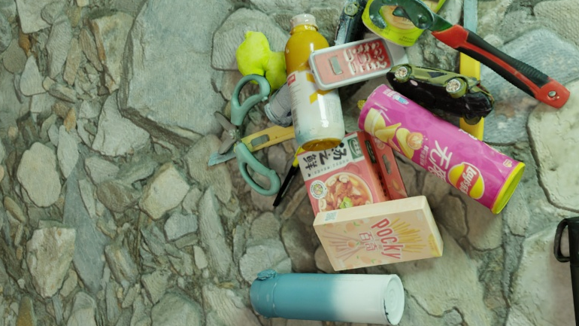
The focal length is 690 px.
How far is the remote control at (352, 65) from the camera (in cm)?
93.3
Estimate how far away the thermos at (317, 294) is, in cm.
95.5
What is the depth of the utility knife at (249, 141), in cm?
105.3
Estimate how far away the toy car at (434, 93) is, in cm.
89.3
